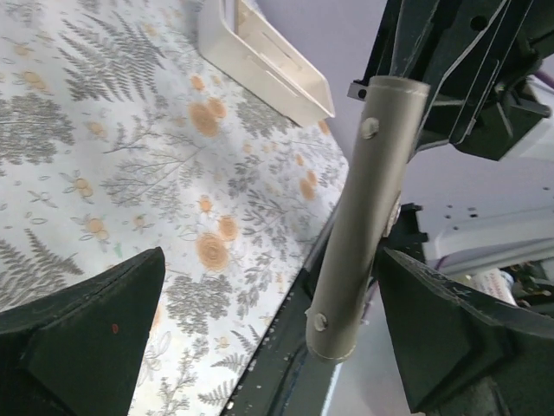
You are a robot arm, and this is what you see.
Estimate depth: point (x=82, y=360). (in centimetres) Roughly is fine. The depth of point (x=82, y=360) is 9 centimetres.
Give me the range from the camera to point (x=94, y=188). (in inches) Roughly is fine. From the lens, point (x=94, y=188) is about 12 inches away.
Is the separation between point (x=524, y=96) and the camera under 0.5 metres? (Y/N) Y
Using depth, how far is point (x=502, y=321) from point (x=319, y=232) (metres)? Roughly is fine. The 3D distance between point (x=502, y=321) and point (x=319, y=232) comes to 0.53 metres.
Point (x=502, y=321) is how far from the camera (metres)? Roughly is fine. The range from the camera to point (x=502, y=321) is 0.07 metres.
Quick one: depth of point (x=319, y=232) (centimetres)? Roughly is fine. Measured from the camera, point (x=319, y=232) is 60 centimetres away.
